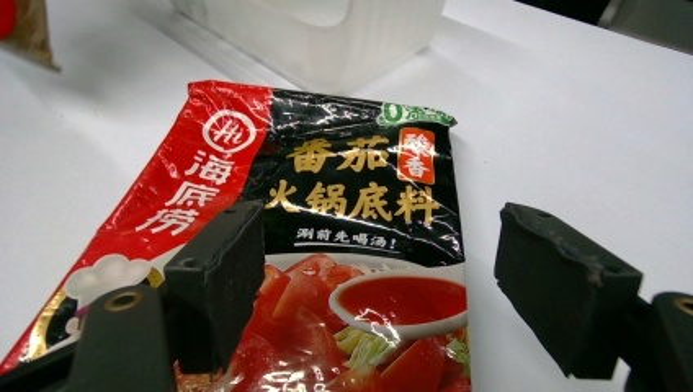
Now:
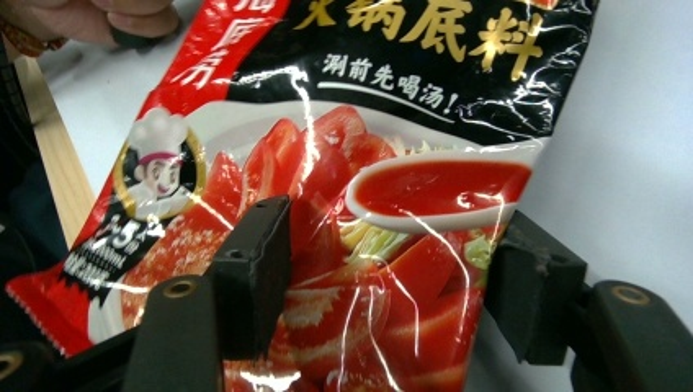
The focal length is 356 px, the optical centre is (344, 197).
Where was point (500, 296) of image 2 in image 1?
on the gripper
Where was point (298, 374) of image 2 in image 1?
out of view
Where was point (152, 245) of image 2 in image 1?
out of view
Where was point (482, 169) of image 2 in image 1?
moved
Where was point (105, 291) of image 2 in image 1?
out of view
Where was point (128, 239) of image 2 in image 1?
out of view
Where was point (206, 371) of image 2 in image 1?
on the gripper
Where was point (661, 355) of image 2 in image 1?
on the gripper
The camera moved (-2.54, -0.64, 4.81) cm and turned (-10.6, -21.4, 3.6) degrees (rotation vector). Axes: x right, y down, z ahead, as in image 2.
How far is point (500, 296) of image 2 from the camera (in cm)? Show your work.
Same point in image 1: it moves with the camera, so can't triangulate
Estimated depth ≈ 8.1 cm
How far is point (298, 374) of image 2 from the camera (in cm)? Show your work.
Same point in image 1: out of view, so can't triangulate
Estimated depth ≈ 8.4 cm
